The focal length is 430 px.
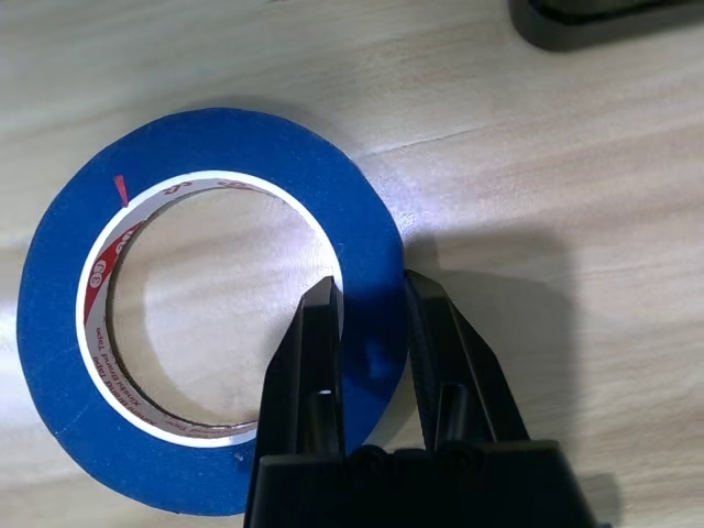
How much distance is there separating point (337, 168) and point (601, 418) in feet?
0.403

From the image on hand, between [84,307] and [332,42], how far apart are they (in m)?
0.124

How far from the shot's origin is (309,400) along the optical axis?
3.36 inches

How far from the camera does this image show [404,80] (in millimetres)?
154

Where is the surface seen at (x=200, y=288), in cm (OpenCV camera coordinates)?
(-5.3, 0.9, 15.8)

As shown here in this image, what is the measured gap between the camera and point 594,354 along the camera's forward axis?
0.148m

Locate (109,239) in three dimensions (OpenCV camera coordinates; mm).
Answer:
(-80, -8, 144)

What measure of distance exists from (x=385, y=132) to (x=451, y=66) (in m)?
0.033

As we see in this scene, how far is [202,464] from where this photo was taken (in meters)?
0.133

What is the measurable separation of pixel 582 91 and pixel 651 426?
0.117 m

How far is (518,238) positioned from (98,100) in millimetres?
164

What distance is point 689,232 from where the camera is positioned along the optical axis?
145 mm

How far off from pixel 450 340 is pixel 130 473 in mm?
109

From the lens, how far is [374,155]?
15.6 centimetres

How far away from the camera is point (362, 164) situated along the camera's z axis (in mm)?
157

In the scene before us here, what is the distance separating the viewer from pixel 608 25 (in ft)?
0.473

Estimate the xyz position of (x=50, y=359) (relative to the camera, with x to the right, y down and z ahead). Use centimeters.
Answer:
(-9.5, 3.1, 13.7)

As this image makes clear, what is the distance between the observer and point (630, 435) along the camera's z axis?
14.6 centimetres
